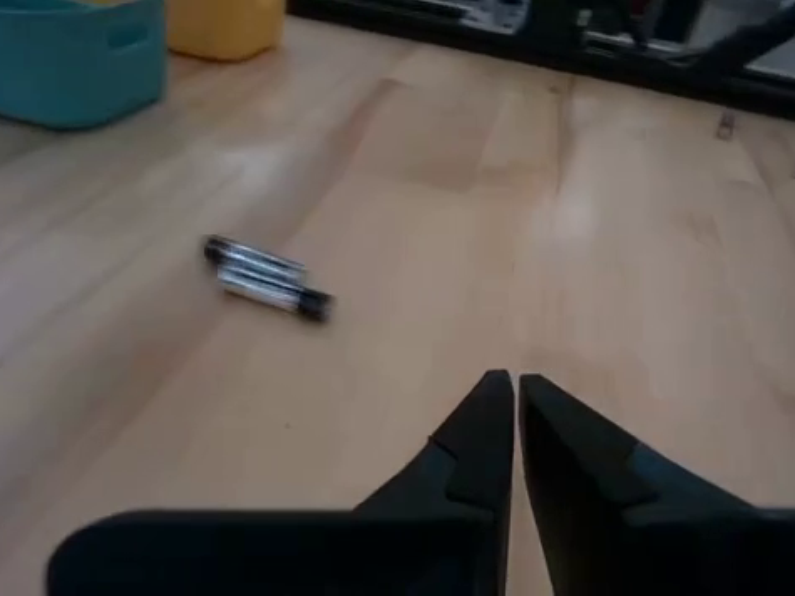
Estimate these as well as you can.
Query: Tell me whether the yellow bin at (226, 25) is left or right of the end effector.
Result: With respect to the fingers, the yellow bin at (226, 25) is located on the left.
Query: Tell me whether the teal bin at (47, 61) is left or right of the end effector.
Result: With respect to the fingers, the teal bin at (47, 61) is located on the left.
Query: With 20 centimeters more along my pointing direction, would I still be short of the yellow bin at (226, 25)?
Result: yes
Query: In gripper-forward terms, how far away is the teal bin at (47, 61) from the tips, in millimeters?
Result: Along where the gripper points, the separation between its tips and the teal bin at (47, 61) is 180 millimeters.
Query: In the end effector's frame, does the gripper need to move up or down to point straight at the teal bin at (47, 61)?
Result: For pointing at the teal bin at (47, 61), the required vertical shift in the end effector's frame is up.
